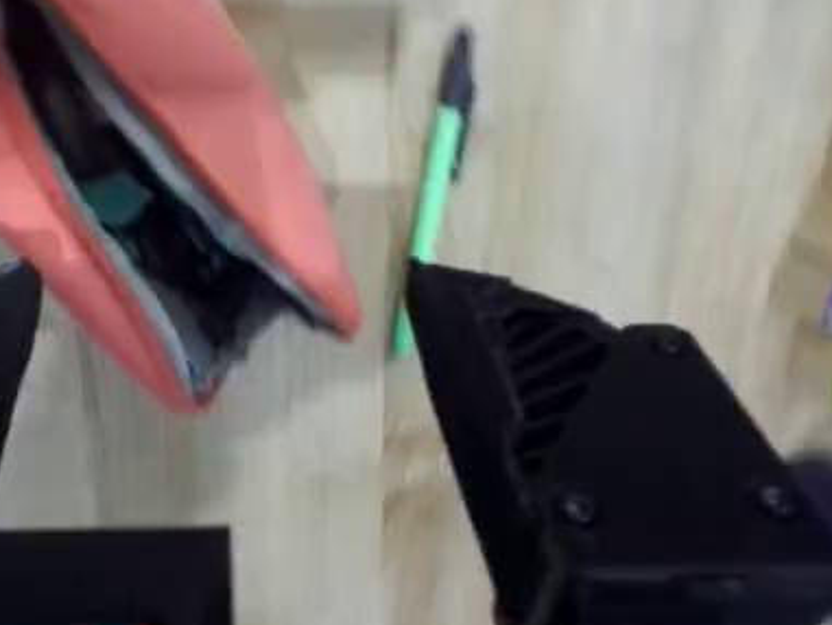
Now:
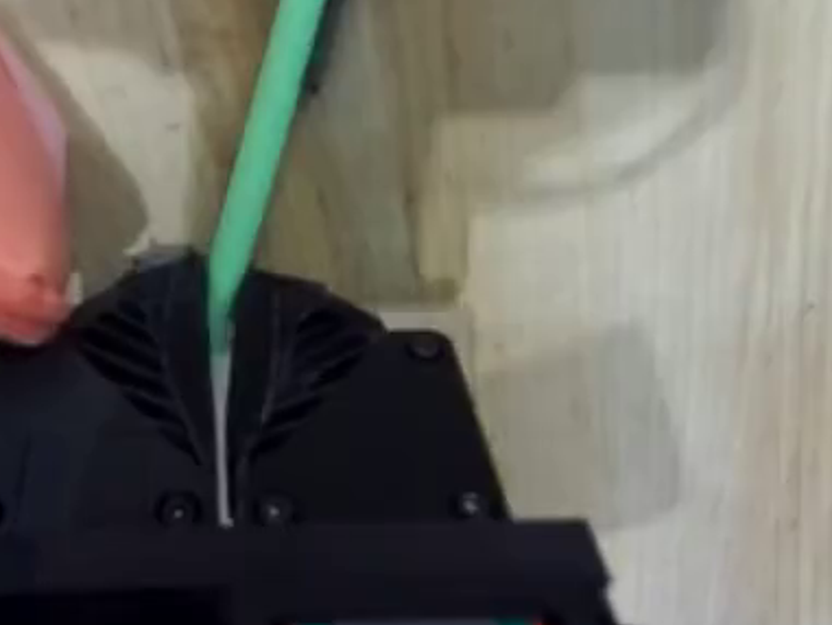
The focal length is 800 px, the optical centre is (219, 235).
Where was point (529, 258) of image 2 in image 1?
hidden
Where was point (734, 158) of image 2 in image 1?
[653, 267]
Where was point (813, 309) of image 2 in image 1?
hidden
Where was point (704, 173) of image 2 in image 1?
[637, 273]
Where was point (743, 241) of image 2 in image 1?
[651, 312]
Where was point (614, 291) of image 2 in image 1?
hidden
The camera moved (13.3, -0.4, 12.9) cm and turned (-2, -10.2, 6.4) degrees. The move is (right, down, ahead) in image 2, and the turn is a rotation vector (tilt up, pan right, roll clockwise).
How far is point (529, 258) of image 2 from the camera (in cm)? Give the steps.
In image 1: hidden, so can't triangulate
Estimated depth ~ 20.9 cm
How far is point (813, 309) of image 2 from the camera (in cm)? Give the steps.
In image 1: hidden, so can't triangulate
Estimated depth ~ 21.4 cm
